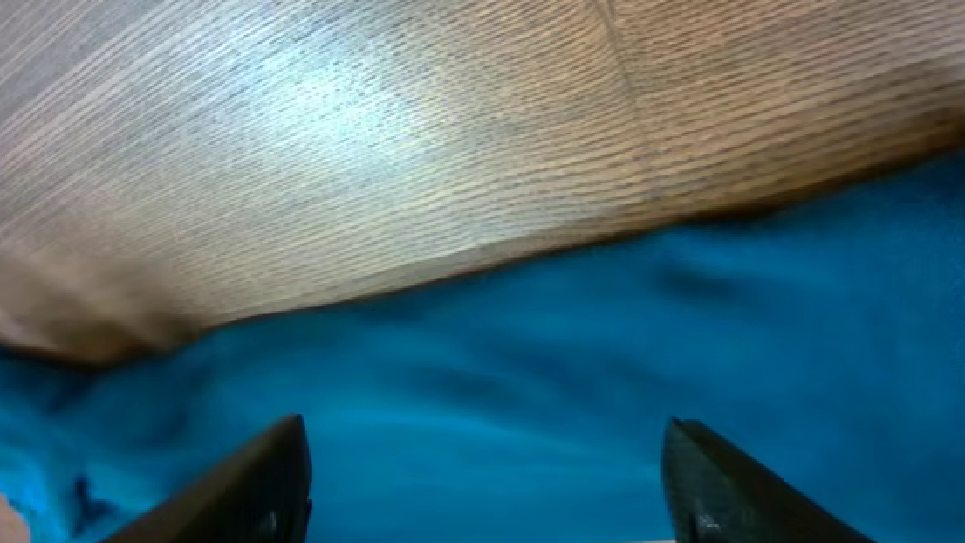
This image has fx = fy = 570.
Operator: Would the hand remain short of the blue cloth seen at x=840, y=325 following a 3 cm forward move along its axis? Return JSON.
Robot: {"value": true}
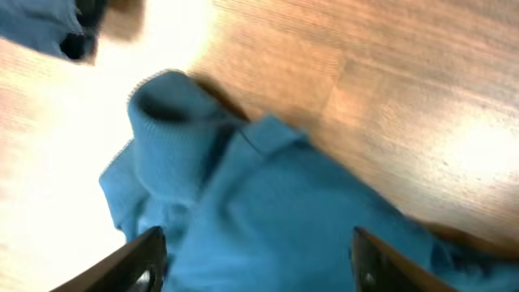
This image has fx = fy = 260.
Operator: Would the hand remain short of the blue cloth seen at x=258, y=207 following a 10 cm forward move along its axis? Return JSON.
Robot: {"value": false}
